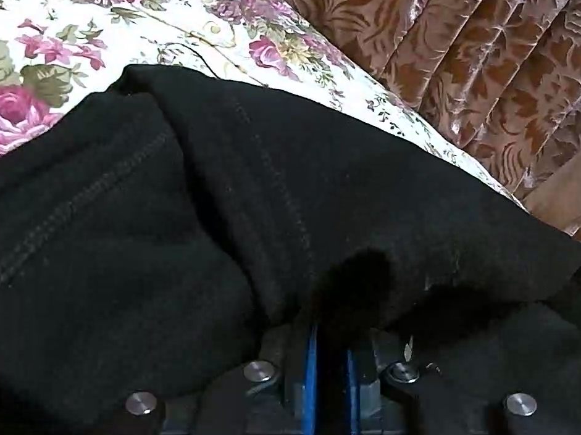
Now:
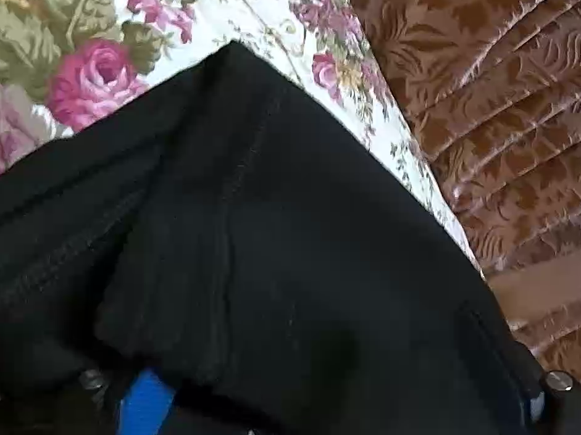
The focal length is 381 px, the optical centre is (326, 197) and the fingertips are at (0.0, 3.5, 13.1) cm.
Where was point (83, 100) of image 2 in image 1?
out of view
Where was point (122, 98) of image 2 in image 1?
[35, 132]
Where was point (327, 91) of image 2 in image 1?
[274, 69]
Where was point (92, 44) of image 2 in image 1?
out of view
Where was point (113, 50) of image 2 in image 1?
[14, 93]
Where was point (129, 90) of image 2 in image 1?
[43, 124]
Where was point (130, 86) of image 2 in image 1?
[44, 120]
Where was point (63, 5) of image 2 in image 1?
out of view
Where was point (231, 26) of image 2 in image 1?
[146, 41]
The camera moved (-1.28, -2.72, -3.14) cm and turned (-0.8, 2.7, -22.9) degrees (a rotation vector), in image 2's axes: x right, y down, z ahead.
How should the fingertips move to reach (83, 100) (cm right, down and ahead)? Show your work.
Same point in image 1: out of view, so can't triangulate
Depth ≈ 11.7 cm
Right of the camera ≈ -9.1 cm
Down from the camera ≈ -3.6 cm
From the fingertips = (right, down, depth) - fingertips = (-9.1, -3.6, 11.7) - (0.0, 3.5, 13.1) = (-9.1, -7.1, -1.4) cm
Between the fingers? no
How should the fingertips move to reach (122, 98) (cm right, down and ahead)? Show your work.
Same point in image 1: (35, 132)
Lens distortion: too large to triangulate
Depth ≈ 13.7 cm
Right of the camera ≈ -8.4 cm
Down from the camera ≈ -4.1 cm
From the fingertips = (right, down, depth) - fingertips = (-8.4, -4.1, 13.7) - (0.0, 3.5, 13.1) = (-8.4, -7.6, 0.6) cm
Between the fingers? no
